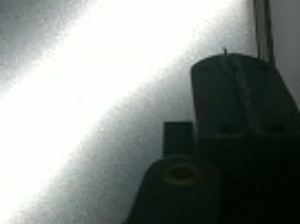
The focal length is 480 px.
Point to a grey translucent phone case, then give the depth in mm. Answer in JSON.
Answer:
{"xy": [87, 19], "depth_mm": 120}

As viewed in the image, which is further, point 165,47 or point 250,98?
point 165,47

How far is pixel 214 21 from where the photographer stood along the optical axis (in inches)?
4.64

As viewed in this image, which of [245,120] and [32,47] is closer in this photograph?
[245,120]

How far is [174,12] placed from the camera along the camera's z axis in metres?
0.119

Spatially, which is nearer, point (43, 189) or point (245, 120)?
point (245, 120)

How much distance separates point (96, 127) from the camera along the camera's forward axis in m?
0.115

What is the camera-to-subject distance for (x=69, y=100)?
11.6 centimetres

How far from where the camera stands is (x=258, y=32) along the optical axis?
117mm

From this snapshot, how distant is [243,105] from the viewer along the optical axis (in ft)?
0.263

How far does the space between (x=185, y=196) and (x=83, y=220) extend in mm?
53

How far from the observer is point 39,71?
118mm

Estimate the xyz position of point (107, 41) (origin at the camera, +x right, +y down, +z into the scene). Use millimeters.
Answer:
(-10, -18, 118)

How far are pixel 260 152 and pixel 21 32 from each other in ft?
0.236

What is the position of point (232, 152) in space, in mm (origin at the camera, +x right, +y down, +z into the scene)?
(13, 6, 74)

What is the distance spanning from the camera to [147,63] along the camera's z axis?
11.7cm

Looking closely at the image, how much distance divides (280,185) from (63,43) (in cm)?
6.7

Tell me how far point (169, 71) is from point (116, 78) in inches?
0.51
